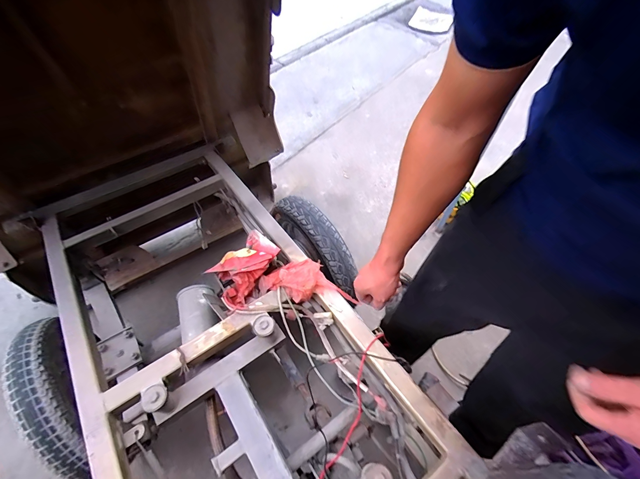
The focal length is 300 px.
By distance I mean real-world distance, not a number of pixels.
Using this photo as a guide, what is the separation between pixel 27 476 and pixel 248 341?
2.387 ft

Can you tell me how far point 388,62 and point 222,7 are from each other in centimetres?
161.4

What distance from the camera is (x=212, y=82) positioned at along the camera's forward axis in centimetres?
79.7

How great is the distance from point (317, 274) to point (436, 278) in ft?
0.81

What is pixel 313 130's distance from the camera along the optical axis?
172.2 cm

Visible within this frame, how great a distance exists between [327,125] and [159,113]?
3.550ft

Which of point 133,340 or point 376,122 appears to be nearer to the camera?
point 133,340

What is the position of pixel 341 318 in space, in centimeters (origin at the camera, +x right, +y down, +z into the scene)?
(4.6, 16.5, 62.8)

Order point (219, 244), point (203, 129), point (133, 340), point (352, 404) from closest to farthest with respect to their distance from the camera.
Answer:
point (352, 404) < point (133, 340) < point (203, 129) < point (219, 244)

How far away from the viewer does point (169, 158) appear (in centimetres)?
91.6

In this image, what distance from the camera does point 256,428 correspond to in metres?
0.55

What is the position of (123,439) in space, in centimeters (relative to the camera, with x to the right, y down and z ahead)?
(-33.6, 34.3, 51.9)

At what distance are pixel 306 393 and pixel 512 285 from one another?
0.54m

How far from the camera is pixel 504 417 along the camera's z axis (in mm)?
634

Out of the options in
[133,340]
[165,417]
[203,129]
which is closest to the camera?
[165,417]

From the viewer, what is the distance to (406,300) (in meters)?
0.65

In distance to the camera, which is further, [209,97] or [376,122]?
[376,122]

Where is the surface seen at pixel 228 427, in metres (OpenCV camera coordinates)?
(-0.274, 0.565, 0.910)

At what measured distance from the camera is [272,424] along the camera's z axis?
901mm

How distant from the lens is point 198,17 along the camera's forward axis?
2.052 ft

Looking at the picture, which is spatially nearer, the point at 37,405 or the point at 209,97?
the point at 37,405

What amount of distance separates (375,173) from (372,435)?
1.19 meters

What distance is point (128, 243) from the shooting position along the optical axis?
112.9 cm
